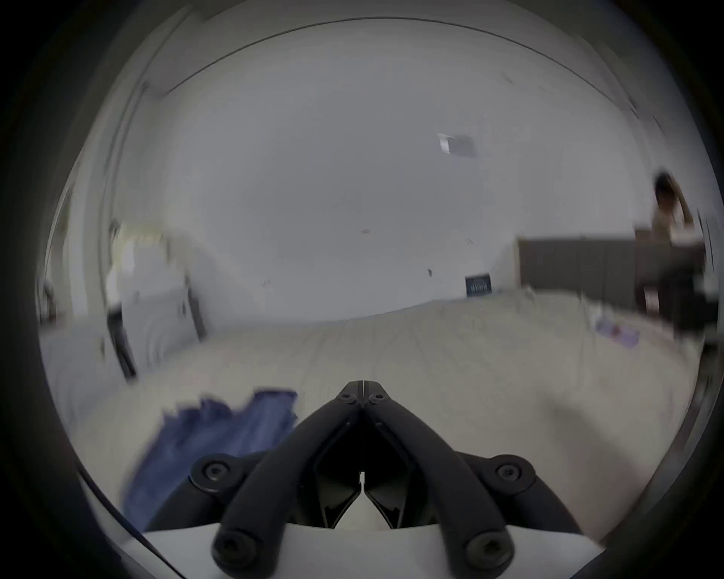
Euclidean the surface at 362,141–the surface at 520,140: 116 centimetres
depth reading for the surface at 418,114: 103 centimetres
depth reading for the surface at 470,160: 107 centimetres
